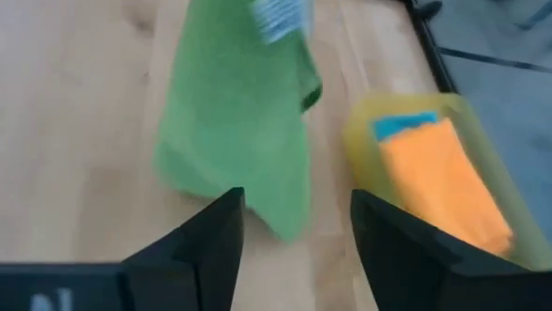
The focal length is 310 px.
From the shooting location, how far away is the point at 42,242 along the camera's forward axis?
26.9 centimetres

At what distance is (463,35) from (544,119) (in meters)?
0.873

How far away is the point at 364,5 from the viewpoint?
0.595 meters

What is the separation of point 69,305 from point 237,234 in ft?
0.221

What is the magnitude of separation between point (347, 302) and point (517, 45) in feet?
10.660

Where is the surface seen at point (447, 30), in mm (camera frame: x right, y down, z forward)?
(1350, -985, 2410)

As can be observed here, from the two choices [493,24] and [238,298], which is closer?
[238,298]

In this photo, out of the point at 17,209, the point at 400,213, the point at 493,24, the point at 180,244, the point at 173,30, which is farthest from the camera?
the point at 493,24

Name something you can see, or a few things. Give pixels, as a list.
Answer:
- green cloth (238, 127)

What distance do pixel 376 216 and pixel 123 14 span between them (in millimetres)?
453

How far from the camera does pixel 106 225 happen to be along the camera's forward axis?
29.1 cm

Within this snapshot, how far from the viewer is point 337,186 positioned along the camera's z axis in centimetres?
39.1

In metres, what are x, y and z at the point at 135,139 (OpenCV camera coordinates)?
(-0.157, -0.018, 0.338)

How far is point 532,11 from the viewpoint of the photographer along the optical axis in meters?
2.922

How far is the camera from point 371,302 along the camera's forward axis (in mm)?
337

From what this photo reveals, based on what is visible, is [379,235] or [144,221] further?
[144,221]

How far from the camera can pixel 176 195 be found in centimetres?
32.5

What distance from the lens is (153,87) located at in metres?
0.374
